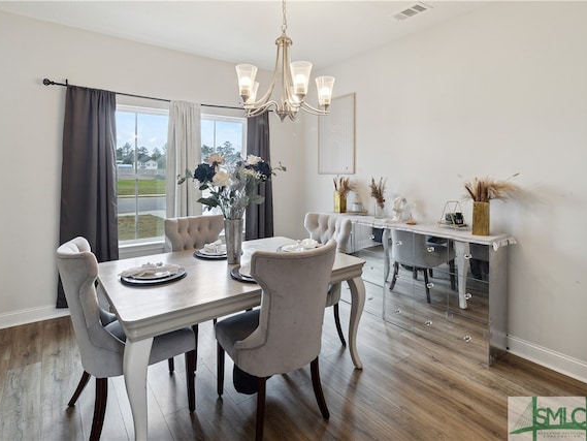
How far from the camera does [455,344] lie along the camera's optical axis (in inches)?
108

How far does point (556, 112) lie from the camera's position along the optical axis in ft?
8.03

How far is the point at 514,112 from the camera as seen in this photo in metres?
2.66

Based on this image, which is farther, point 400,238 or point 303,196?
point 303,196

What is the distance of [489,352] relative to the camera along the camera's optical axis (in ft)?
8.32

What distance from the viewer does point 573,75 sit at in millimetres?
2365

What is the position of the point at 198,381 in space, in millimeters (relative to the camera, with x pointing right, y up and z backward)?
(-652, -1101, -2288)

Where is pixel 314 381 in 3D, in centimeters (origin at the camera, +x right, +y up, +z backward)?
(12, -94, -197)

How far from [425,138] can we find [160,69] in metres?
2.89

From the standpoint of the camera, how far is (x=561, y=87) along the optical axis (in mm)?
2419

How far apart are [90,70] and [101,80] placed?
12 cm

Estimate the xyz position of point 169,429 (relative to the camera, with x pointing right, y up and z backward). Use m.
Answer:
(-0.68, -1.15, -1.84)

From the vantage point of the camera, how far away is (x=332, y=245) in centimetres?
176

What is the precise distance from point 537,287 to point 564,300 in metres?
0.17

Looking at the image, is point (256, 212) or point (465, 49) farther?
point (256, 212)

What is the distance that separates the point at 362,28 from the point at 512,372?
10.3 ft

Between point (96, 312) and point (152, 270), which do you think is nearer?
point (96, 312)

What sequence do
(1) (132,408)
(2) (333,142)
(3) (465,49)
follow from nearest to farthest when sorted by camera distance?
(1) (132,408) → (3) (465,49) → (2) (333,142)

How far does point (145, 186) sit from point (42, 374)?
2084 mm

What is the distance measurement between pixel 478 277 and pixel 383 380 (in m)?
1.06

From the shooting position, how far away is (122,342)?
5.63 ft

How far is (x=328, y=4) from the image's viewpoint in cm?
277

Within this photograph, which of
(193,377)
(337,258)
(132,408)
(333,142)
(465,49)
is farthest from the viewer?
(333,142)
